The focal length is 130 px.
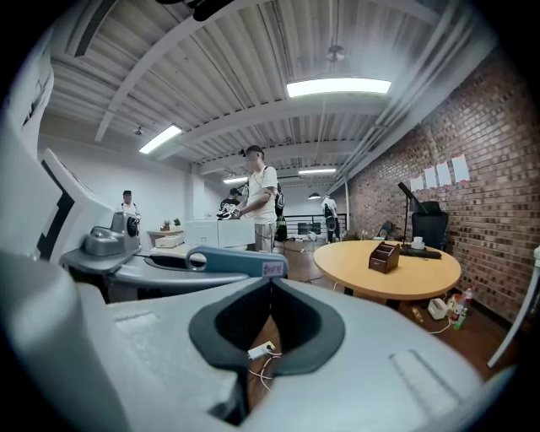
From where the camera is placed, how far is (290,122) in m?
2.416

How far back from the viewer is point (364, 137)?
7.054 feet

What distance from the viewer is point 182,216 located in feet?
12.337

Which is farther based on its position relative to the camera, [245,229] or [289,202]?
[289,202]

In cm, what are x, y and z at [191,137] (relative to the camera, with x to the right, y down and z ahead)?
(-176.4, -169.1, 225.8)

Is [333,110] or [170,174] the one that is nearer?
[333,110]

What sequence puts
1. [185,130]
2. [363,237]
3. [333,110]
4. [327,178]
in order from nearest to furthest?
[333,110], [185,130], [363,237], [327,178]

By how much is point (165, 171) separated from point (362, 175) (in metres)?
6.102

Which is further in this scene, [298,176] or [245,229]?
[298,176]

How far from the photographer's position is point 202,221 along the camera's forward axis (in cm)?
101.3

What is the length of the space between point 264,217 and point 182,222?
3751 millimetres

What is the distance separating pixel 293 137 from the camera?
2.987m

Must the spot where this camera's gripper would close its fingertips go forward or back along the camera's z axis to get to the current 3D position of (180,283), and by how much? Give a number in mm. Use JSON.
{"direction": "back", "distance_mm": 40}

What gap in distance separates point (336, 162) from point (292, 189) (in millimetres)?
2054

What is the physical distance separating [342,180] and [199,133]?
5112 mm

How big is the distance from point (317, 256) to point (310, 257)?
235.0 cm

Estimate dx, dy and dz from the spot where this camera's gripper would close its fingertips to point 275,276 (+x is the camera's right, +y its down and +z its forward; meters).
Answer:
(0.011, 0.009, 0.014)

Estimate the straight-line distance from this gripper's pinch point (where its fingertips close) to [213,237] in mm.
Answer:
1082

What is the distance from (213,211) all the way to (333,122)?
4847mm

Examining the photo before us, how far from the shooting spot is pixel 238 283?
0.306ft

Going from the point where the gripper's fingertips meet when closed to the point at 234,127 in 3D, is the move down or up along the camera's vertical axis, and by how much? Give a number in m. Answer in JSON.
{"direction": "up", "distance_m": 1.697}

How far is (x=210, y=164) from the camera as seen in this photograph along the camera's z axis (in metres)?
4.020

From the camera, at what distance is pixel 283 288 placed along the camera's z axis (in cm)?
8.8

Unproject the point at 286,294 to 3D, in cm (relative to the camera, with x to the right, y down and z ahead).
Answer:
(1.0, 5.7, 8.2)

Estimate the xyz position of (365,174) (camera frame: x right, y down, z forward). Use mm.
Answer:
(2869, -1226, 3277)

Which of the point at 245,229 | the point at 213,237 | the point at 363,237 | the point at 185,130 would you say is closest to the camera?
the point at 213,237

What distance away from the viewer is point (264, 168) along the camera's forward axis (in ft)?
4.673
